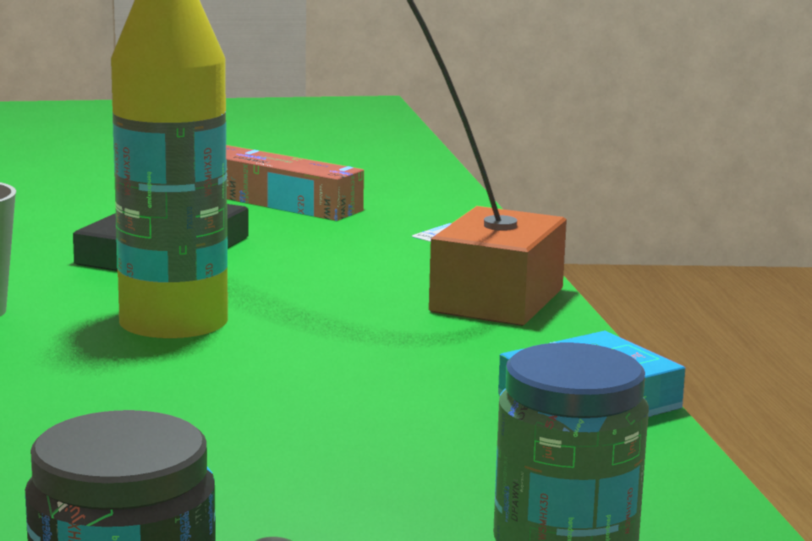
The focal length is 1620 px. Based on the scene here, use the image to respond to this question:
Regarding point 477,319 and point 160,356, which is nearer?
point 160,356

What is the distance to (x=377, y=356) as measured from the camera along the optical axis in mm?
1084

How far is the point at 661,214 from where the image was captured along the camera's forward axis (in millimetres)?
4055

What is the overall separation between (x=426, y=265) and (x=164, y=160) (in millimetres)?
283

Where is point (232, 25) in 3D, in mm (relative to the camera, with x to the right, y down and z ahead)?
(-413, -581, 3855)

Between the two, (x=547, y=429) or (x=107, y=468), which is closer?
(x=107, y=468)

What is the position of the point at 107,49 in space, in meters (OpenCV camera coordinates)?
(-0.714, -0.530, 3.891)

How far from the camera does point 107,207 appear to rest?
1.421 meters

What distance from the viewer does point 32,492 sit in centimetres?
68.1

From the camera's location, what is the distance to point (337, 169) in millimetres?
1413

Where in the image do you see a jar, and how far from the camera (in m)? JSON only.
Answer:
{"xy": [121, 480], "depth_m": 0.656}

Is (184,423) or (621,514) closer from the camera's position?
(184,423)

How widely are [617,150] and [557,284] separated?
283.5cm

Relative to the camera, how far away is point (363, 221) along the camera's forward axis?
1.398m

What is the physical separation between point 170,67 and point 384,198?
445 millimetres

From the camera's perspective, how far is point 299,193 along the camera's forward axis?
1.408 metres

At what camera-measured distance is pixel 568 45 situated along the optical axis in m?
3.920

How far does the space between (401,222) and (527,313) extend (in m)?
0.273
